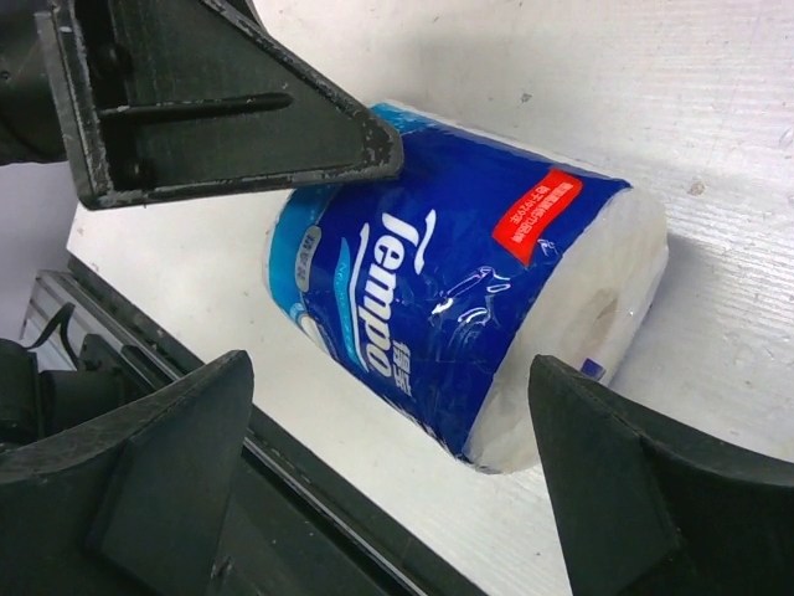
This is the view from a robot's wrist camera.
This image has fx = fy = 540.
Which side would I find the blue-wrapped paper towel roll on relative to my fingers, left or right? The lateral correction needed for the blue-wrapped paper towel roll is to the right.
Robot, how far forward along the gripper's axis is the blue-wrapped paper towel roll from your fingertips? To be level with the blue-wrapped paper towel roll, the gripper must still advance 2 centimeters.
